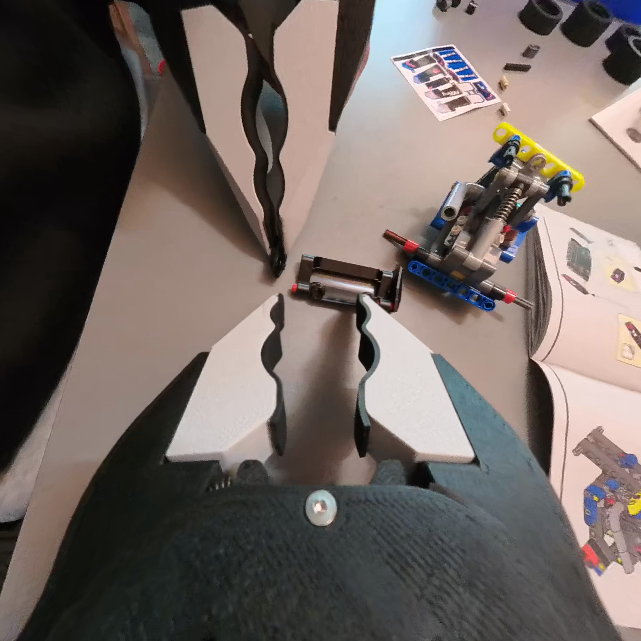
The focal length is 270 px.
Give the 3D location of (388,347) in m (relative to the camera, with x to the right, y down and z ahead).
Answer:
(0.024, 0.010, 0.095)

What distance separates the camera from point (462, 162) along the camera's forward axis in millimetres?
221

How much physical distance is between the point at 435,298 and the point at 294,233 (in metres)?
0.100

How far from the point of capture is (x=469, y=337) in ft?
0.568

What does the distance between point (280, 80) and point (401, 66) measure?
20.2 centimetres

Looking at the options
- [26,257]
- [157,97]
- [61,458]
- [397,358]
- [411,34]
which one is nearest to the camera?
[397,358]

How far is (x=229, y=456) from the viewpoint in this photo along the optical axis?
63 mm

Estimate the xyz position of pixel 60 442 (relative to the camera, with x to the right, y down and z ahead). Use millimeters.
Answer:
(-114, 53, 117)

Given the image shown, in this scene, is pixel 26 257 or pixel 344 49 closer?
pixel 344 49

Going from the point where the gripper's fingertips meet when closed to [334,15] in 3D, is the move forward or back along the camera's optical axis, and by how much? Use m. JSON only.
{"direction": "back", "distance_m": 0.050}

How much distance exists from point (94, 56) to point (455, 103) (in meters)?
0.274

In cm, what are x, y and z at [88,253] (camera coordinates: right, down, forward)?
(-13.4, -3.9, 15.5)

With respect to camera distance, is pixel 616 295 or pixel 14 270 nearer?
pixel 14 270

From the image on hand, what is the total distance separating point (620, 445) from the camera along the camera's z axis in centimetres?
15.2

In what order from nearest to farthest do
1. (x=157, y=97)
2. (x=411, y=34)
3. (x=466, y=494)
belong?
(x=466, y=494), (x=157, y=97), (x=411, y=34)

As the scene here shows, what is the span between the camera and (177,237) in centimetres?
15.5

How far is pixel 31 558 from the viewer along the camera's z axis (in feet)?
0.344

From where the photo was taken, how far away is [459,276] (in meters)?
0.159

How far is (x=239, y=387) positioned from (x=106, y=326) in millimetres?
102

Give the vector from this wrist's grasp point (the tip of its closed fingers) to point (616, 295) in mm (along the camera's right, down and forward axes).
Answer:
(207, -3, 36)

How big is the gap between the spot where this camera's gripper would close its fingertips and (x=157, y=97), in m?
0.176

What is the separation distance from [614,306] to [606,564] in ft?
0.500

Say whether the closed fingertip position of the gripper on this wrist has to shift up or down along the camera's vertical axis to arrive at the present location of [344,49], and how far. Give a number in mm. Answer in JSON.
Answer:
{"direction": "up", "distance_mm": 93}

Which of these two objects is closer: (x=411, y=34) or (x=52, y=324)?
(x=52, y=324)

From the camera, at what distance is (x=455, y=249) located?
5.66 inches

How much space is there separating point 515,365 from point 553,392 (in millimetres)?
24

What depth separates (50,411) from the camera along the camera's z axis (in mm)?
166
